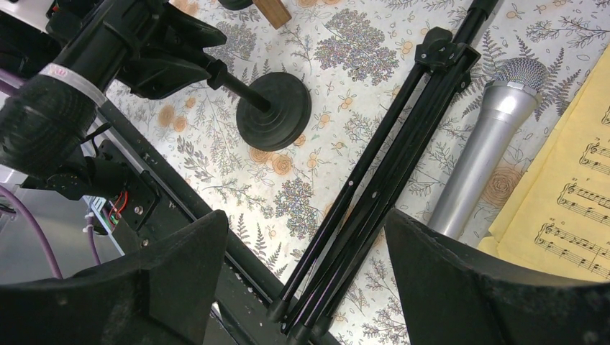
### To slide the yellow sheet music to the horizontal centre of the photo, which way should it move, right or left?
left

### With pixel x growing to the right, is the x of the silver microphone at [511, 93] minus the x of the black disc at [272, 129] positive or negative?
positive

### Would a stick that only spans the distance from the camera to the yellow sheet music be long enough to touch the black disc from the camera?
no

### To decrease the gap between the silver microphone at [511, 93] and the black disc by moving only the silver microphone at [511, 93], do I sweep it left or right in the image?
left

### Between the claim that the yellow sheet music is further left than the black microphone at [47, 115] and the claim that the black microphone at [47, 115] is further left than the yellow sheet music, which is correct, the first claim or the second claim?
the second claim

### Scanning the photo from top to bottom, do you reach the black disc after the yellow sheet music?
no

